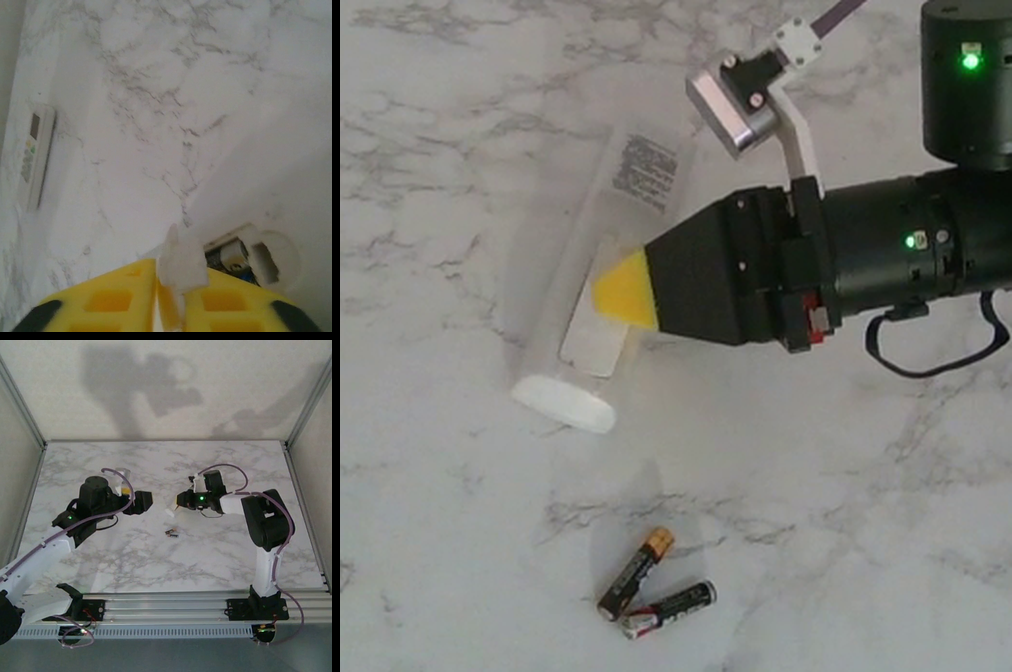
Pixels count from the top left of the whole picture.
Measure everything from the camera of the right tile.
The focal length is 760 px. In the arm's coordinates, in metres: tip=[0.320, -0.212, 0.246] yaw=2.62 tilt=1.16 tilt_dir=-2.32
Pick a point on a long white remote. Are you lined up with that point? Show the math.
Long white remote: pixel (617, 203)
Going straight down, the gripper lands at: (393, 647)
Gap right in the image ~ 0.067 m
Gap up in the image ~ 0.213 m
Image right, in the arm's axes = (cos(yaw), sin(yaw)) = (cos(2.62), sin(2.62)) = (-0.867, 0.498)
Image up, in the arm's axes = (-sin(yaw), cos(yaw)) = (-0.498, -0.867)
Move = gap right * image right + gap up * image up = 0.067 * (-0.867, 0.498) + 0.213 * (-0.498, -0.867) = (-0.164, -0.151) m
Target = tip + move = (0.320, -0.212) + (-0.164, -0.151) = (0.156, -0.363) m
Distance to move = sqrt((-0.164)**2 + (-0.151)**2) = 0.223 m
Lined up (within 0.02 m)? 0.223 >= 0.02, so no
